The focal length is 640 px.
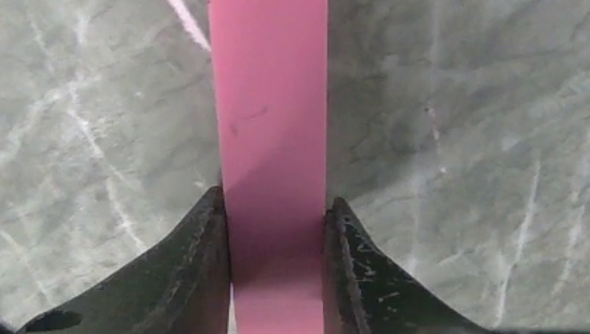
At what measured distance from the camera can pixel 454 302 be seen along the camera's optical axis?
18.0 centimetres

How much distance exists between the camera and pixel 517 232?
0.166 m

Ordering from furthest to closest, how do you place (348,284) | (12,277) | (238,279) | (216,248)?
(12,277)
(238,279)
(216,248)
(348,284)

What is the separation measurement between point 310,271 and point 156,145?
0.044 m

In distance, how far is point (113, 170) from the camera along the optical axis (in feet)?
0.481

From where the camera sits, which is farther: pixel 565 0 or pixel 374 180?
pixel 374 180

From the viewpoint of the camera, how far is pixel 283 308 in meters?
0.143

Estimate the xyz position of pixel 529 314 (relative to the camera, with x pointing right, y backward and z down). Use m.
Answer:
(0.068, -0.185, 0.043)

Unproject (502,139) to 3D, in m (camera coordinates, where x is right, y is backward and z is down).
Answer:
(0.049, -0.149, -0.006)

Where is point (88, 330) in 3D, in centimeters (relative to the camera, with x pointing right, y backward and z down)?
(-2.3, -7.3, 1.8)

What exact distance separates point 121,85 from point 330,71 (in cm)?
4.5

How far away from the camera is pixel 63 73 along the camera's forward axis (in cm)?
13.2

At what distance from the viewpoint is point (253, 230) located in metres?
0.132

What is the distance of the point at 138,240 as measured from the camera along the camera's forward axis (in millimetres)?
159

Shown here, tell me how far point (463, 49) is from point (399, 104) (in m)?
0.018

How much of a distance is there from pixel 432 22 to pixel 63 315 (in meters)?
0.091

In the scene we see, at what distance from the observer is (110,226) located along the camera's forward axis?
0.512 feet

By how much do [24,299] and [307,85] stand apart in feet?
0.336

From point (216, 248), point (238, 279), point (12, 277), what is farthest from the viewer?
point (12, 277)

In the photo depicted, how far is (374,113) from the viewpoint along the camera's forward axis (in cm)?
14.2

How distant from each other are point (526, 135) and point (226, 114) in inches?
2.91

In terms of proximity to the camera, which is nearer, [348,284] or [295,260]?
[348,284]

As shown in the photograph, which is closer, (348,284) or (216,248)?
(348,284)
